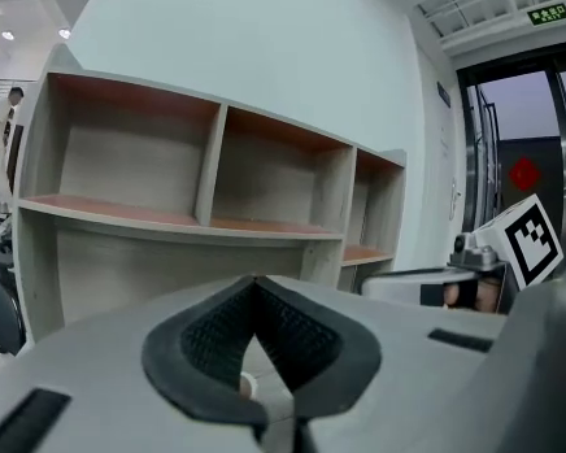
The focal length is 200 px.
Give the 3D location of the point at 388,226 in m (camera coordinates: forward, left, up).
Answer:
(0.610, -0.339, -0.009)

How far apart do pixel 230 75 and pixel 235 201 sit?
307mm

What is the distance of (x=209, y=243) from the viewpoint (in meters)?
0.433

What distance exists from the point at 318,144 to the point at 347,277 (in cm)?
47.9

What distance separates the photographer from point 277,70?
414 millimetres

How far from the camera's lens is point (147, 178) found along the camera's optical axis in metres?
0.337

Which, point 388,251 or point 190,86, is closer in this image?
point 190,86

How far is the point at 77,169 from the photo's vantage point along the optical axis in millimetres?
255

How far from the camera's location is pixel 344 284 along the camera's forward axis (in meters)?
0.708

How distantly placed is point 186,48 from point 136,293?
58.5 centimetres

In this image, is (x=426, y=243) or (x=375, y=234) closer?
(x=375, y=234)

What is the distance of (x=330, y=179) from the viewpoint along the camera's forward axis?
48.7 centimetres

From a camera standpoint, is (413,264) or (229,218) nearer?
(229,218)

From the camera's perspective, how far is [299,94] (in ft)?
1.509

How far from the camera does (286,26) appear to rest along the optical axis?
392 mm

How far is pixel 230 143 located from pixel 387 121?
0.651 meters

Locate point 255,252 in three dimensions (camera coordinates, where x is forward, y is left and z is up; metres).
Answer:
(0.502, 0.070, -0.067)

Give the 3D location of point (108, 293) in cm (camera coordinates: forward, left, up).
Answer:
(34.3, 38.0, -17.5)

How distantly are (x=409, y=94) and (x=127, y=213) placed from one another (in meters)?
1.185

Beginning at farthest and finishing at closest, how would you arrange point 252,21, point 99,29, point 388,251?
point 388,251 → point 252,21 → point 99,29

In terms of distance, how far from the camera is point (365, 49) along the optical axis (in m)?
0.562

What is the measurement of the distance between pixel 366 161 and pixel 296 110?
0.246 m

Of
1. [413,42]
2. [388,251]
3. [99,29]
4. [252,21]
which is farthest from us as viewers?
[413,42]
